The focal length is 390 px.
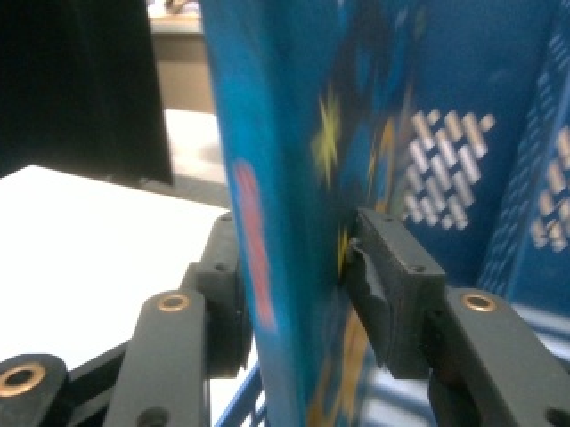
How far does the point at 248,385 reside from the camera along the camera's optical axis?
148 millimetres

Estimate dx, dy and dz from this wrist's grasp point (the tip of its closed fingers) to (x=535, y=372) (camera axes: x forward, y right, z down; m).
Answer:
(-0.056, 0.032, 0.016)

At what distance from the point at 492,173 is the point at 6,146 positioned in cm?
143.1

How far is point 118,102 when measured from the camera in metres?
1.397

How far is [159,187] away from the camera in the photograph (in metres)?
1.750

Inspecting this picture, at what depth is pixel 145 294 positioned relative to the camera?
32.2 cm

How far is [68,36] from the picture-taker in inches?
50.28

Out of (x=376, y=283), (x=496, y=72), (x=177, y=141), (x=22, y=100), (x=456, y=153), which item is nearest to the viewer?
(x=376, y=283)

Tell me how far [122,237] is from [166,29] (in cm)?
147.5

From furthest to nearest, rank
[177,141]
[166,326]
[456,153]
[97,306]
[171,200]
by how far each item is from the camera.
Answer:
1. [177,141]
2. [171,200]
3. [97,306]
4. [456,153]
5. [166,326]

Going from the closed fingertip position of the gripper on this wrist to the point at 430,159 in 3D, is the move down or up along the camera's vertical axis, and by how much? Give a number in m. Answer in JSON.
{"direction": "up", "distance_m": 0.045}

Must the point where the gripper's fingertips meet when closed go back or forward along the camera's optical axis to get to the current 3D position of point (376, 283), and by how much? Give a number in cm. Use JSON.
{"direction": "back", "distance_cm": 2.7}

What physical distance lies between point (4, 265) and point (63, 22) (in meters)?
1.233

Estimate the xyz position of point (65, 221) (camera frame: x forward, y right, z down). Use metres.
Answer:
(0.422, -0.247, 0.009)

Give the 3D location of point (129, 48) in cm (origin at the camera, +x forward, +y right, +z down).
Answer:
(130.7, -53.9, -56.9)

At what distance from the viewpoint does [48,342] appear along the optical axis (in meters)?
0.280

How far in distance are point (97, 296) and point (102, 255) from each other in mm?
60

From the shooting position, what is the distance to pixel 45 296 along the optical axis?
32.1 cm

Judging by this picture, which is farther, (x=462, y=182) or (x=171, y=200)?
(x=171, y=200)

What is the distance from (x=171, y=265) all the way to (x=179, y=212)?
9.4cm

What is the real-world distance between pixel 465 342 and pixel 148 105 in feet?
4.978

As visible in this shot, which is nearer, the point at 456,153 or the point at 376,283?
the point at 376,283

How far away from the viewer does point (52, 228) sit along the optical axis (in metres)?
0.409

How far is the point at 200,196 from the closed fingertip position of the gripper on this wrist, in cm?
168.8

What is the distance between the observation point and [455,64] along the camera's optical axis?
243 millimetres

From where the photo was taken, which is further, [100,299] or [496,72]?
[100,299]

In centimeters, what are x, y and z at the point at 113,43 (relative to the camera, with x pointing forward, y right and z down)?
(129.3, -58.9, -58.3)
